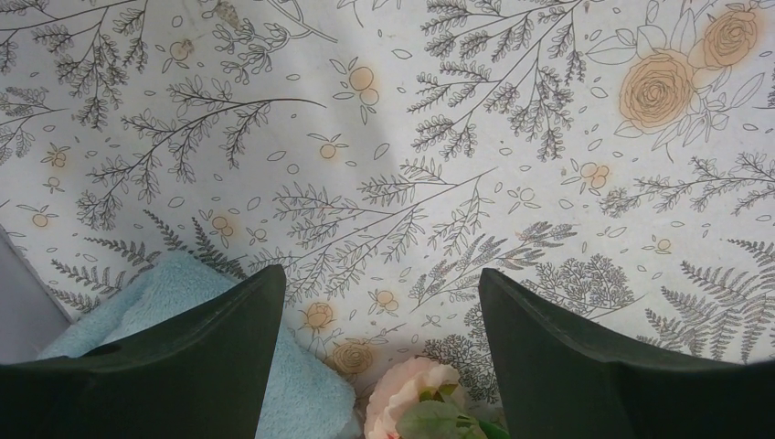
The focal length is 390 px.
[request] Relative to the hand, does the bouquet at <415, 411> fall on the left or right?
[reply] Hmm, right.
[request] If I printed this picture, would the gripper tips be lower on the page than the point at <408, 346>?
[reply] No.
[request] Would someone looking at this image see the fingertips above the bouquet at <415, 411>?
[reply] Yes.
